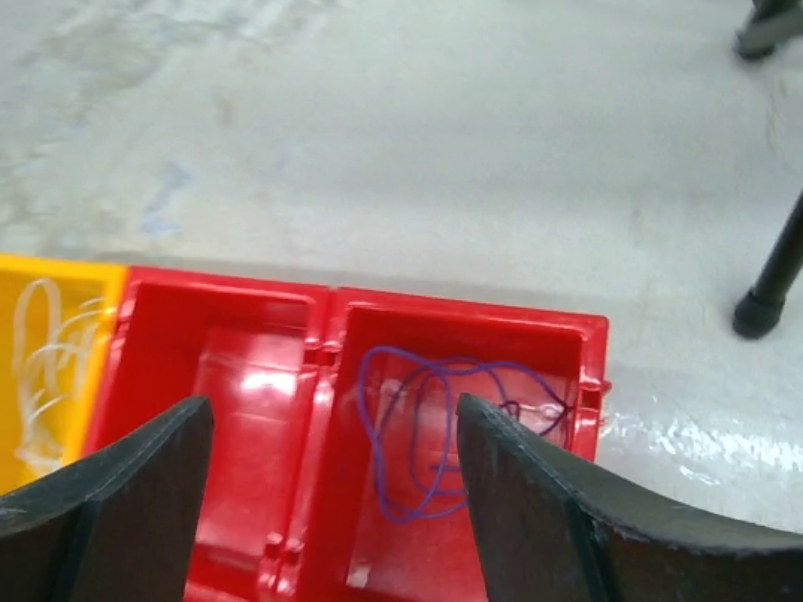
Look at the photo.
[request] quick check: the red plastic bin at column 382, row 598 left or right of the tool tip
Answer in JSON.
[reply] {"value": "right"}
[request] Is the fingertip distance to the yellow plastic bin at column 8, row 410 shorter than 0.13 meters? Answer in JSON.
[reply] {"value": false}
